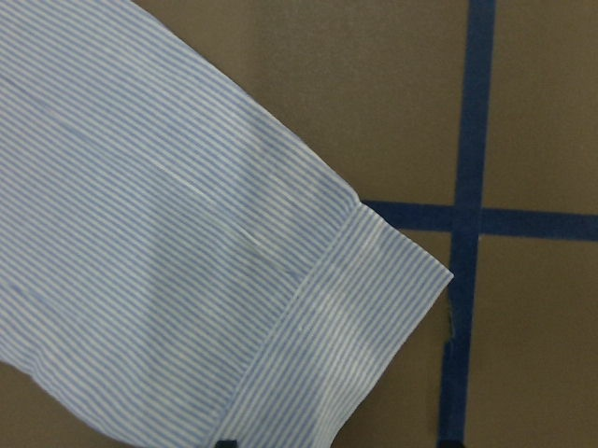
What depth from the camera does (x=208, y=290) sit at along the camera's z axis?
0.524ft

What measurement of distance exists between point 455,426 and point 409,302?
5.0 cm

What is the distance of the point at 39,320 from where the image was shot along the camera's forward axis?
16.0cm

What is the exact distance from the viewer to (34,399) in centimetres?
16.8

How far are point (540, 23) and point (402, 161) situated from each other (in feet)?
0.239

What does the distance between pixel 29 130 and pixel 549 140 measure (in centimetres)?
19.7

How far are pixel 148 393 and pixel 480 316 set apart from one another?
4.91 inches

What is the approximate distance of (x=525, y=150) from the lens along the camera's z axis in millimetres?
162

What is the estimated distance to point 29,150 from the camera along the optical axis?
16.5 centimetres

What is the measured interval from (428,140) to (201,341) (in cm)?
11.3

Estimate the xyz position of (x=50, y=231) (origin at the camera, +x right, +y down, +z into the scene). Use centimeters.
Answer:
(-9.5, 0.3, 16.5)

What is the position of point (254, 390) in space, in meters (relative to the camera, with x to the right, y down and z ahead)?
(-0.016, 0.060, 0.154)

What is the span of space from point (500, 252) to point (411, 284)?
0.118 ft

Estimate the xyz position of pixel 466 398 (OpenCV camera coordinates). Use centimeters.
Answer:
(6.3, 6.6, 16.2)

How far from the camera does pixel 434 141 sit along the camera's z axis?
0.533 feet

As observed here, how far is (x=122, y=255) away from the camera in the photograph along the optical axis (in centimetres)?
16.2

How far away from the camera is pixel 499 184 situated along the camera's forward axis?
162mm

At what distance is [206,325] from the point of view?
158 millimetres
